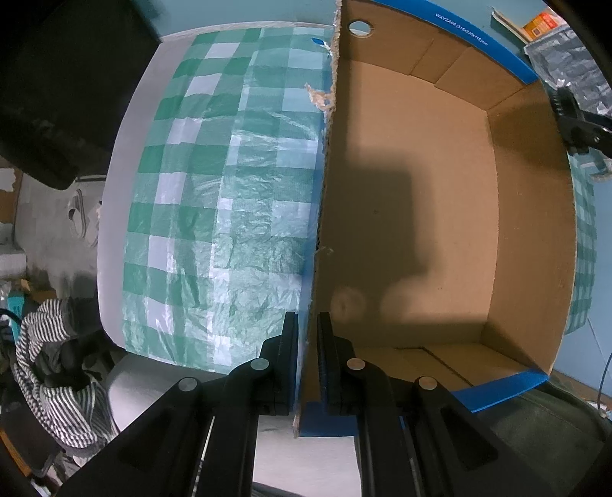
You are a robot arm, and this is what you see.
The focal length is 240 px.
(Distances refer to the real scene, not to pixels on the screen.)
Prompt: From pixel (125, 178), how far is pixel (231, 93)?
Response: around 13.5 centimeters

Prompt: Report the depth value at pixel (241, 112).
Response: around 18.1 centimeters

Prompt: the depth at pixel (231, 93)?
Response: around 17.9 centimeters

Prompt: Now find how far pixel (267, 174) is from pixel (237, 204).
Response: around 3.5 centimeters

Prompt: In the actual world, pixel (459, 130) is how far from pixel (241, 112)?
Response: around 23.1 centimeters

